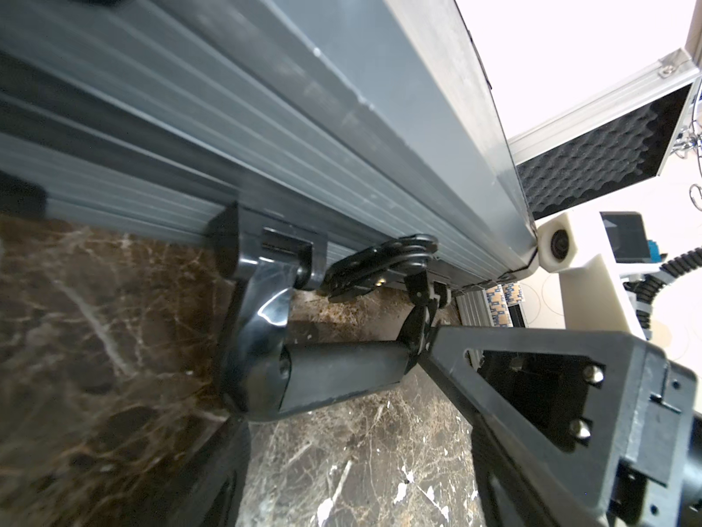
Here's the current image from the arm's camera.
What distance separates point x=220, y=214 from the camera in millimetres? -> About 89 mm
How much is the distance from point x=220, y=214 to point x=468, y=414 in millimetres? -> About 129 mm
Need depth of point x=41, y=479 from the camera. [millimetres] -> About 73 mm
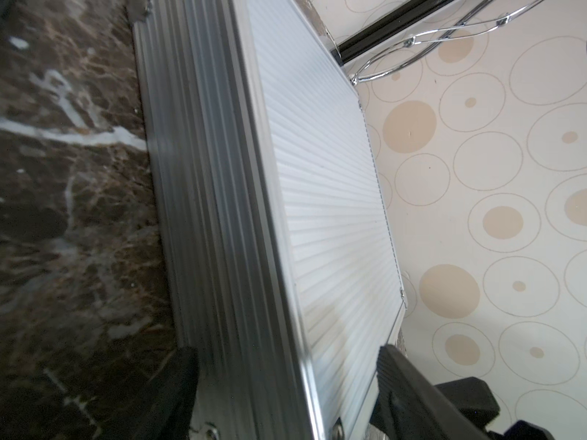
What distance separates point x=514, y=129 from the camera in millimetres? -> About 464 mm
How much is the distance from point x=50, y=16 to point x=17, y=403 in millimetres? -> About 124 mm
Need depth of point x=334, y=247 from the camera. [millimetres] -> About 127 mm
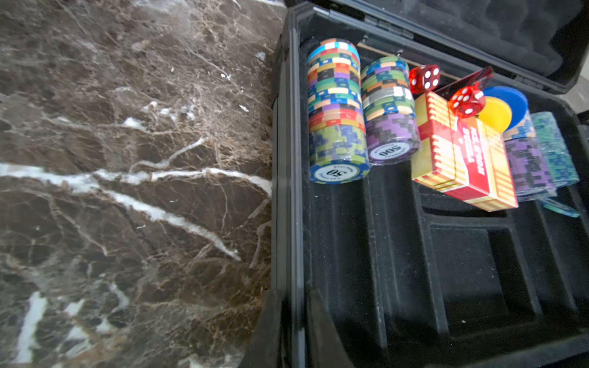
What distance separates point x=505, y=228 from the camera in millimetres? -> About 174 mm
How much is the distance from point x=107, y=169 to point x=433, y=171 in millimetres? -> About 198 mm
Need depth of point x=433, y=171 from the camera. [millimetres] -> About 135 mm
